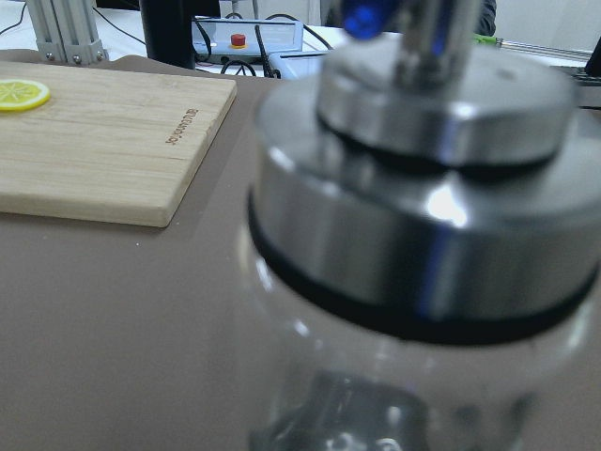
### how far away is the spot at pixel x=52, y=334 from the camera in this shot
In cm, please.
Somewhere near 22.2 cm.

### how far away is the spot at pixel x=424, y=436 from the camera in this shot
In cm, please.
Somewhere near 19.2 cm.

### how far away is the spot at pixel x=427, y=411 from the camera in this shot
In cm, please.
Somewhere near 20.1 cm.

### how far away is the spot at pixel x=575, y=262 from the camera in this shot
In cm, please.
Somewhere near 28.9 cm.

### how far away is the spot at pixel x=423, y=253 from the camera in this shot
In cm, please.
Somewhere near 28.8 cm.

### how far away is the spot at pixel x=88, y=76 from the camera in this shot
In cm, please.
Somewhere near 45.1 cm.

